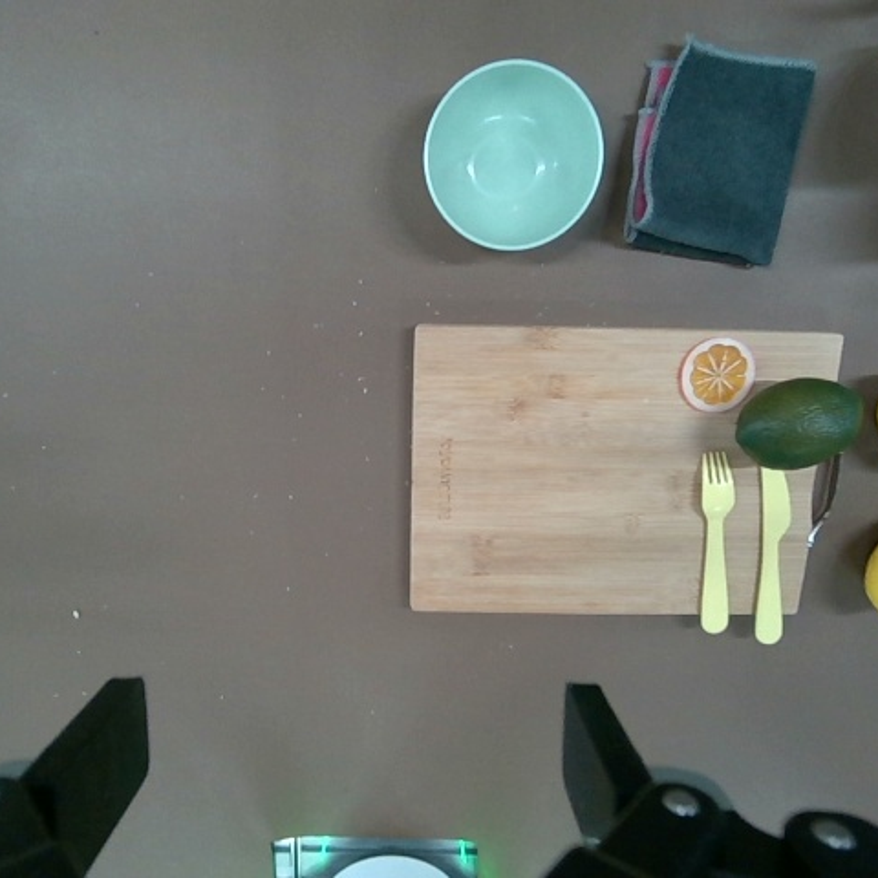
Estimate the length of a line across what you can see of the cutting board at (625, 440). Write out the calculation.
Real size ≈ 23.7 cm
Opposite edges: (623, 613), (627, 327)
Size in pixels = √((627 - 623)² + (613 - 327)²) = 286 px
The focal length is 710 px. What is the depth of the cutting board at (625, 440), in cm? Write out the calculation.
Depth = focal length × real size / size in pixels = 710 × 23.7 / 286 = 58.8 cm
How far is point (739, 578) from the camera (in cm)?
58.3
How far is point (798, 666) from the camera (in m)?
0.619
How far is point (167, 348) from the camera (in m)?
0.556
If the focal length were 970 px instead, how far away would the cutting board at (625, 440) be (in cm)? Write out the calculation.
Depth = focal length × real size / size in pixels = 970 × 23.7 / 286 = 80.4 cm
